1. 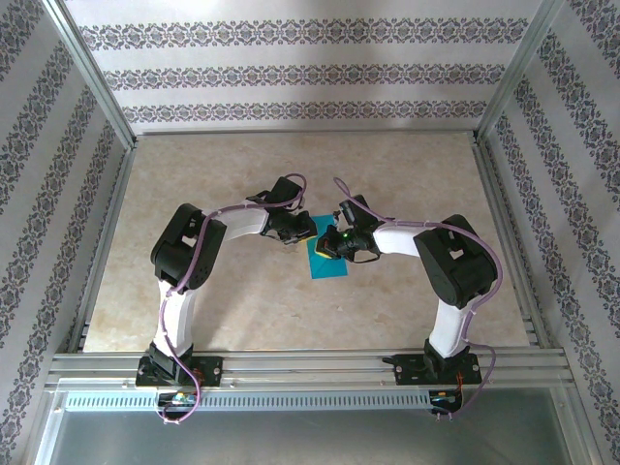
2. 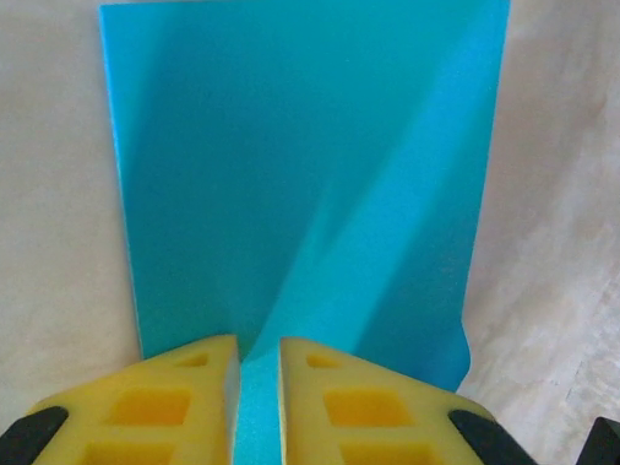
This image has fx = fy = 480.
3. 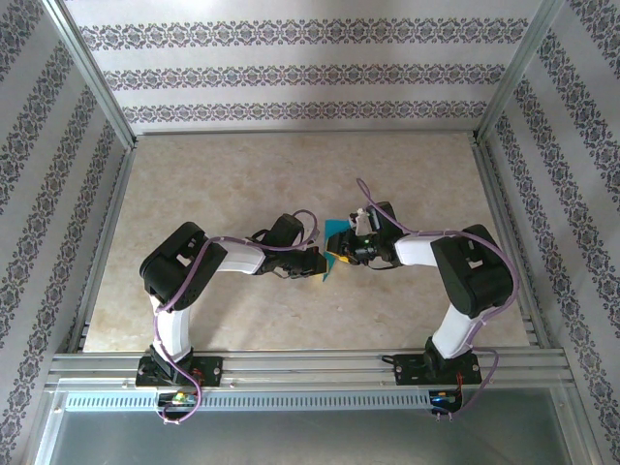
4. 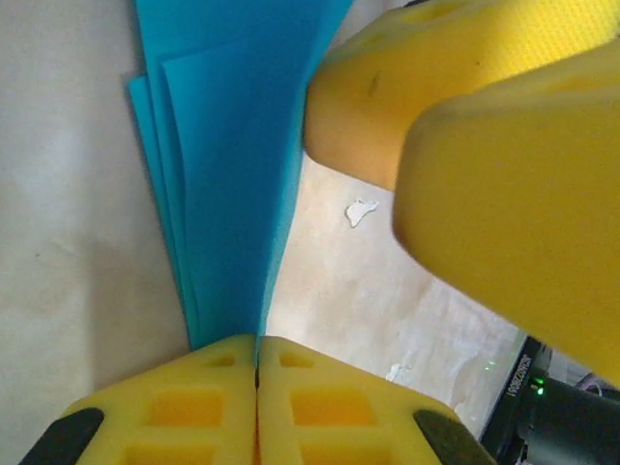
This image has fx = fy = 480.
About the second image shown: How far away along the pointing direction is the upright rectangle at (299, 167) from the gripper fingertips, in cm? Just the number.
1.3
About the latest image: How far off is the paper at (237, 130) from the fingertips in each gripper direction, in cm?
left: 0.3; up: 4.6; forward: 0.3
